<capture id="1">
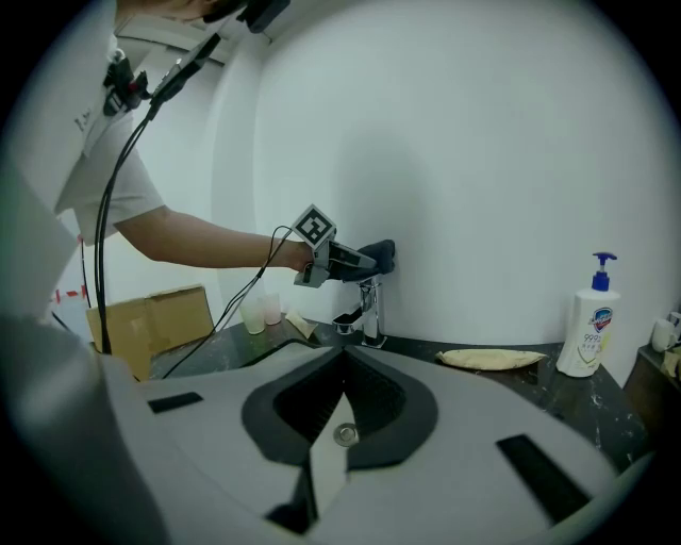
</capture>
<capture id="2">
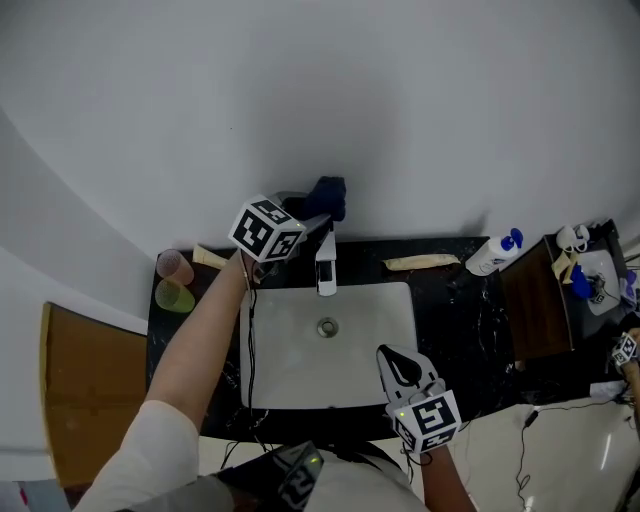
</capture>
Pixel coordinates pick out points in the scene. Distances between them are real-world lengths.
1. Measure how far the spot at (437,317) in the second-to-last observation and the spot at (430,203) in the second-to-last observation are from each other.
268 millimetres
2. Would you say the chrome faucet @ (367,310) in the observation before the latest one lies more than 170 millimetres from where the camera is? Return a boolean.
true
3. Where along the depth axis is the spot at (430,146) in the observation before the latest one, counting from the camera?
293 millimetres
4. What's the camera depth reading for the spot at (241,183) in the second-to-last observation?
609 millimetres
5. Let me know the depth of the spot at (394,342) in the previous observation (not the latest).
369 millimetres
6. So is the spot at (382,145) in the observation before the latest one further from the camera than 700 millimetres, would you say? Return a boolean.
false
